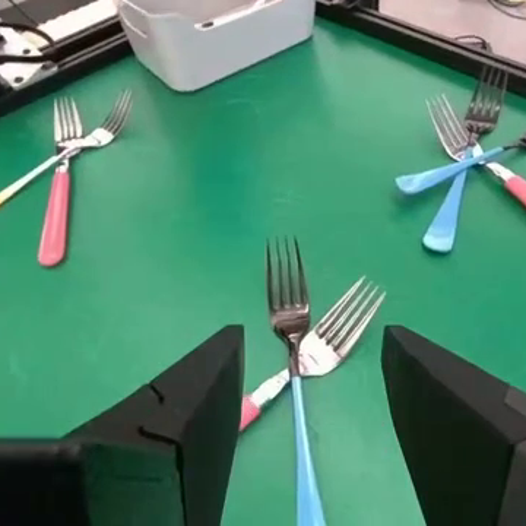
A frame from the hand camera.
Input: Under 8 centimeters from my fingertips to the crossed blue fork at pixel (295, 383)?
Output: no
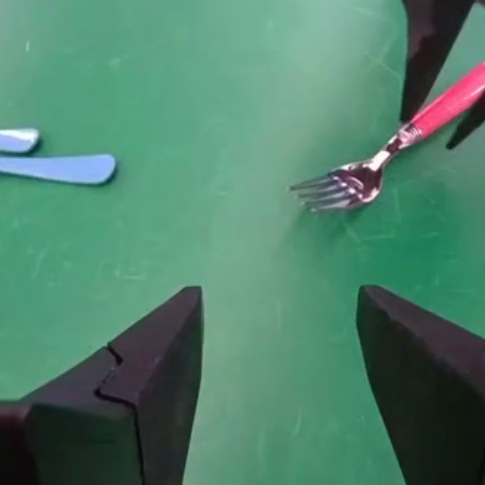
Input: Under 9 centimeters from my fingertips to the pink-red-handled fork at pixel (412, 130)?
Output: no
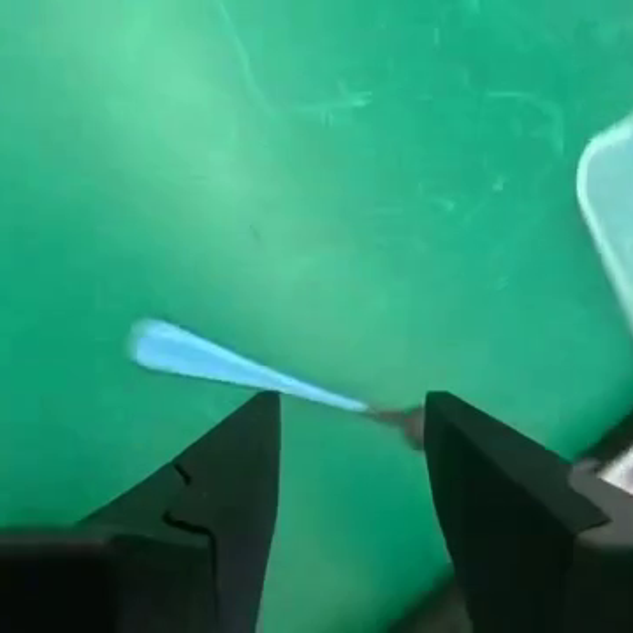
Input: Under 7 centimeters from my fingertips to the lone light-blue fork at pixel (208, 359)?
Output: no
